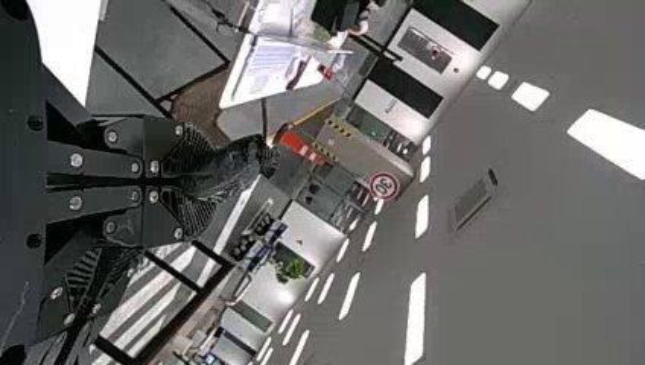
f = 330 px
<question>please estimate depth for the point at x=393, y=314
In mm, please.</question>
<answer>4185 millimeters.</answer>
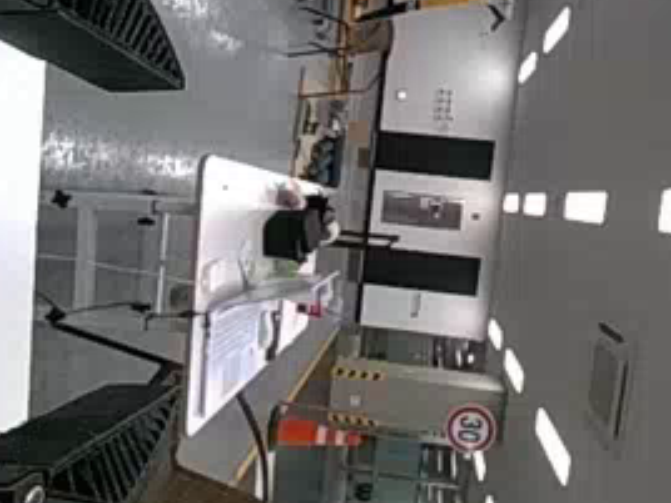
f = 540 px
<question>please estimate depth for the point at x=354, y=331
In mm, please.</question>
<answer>9019 millimeters.</answer>
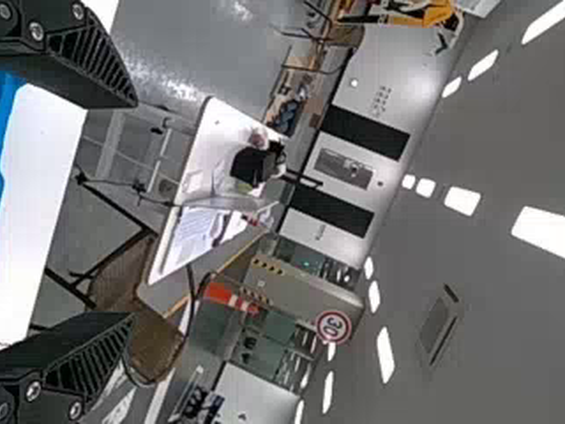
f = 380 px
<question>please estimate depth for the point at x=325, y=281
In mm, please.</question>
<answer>8165 millimeters.</answer>
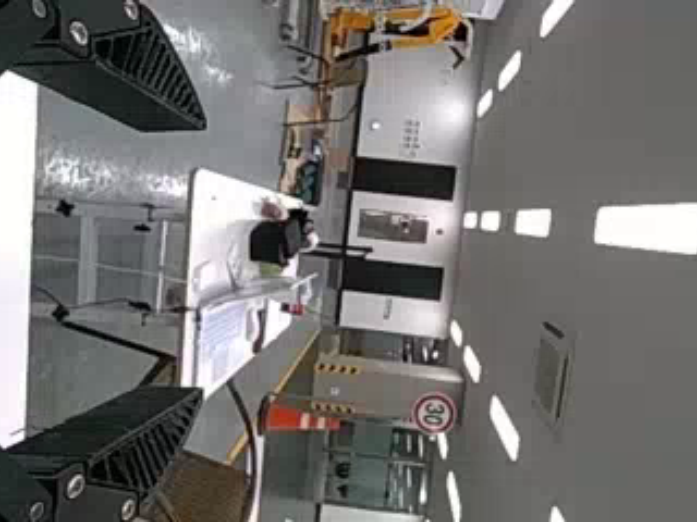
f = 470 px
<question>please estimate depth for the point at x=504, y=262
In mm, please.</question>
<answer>5980 millimeters.</answer>
